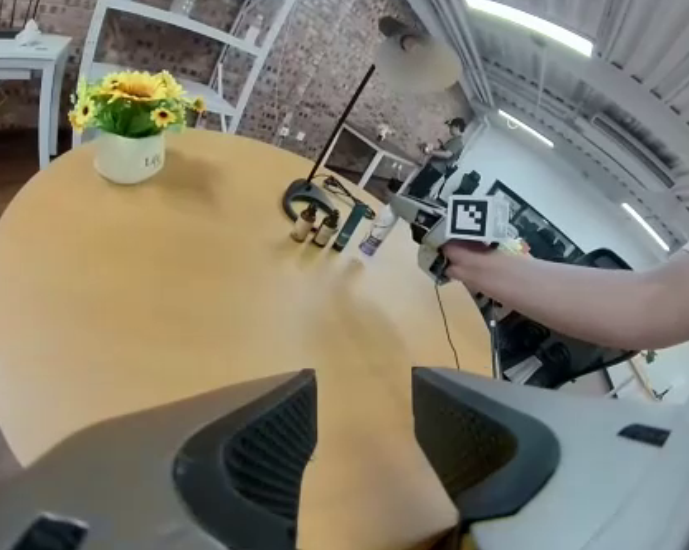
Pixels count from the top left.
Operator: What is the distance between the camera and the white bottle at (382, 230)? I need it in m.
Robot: The white bottle at (382, 230) sits about 0.509 m away.
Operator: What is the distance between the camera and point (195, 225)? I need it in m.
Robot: Point (195, 225) sits about 0.363 m away.
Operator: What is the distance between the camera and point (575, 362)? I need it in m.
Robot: Point (575, 362) sits about 0.792 m away.
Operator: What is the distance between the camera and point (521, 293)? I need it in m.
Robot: Point (521, 293) sits about 0.318 m away.
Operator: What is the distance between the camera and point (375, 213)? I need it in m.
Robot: Point (375, 213) sits about 0.765 m away.
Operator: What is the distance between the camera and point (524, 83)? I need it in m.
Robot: Point (524, 83) sits about 2.730 m away.
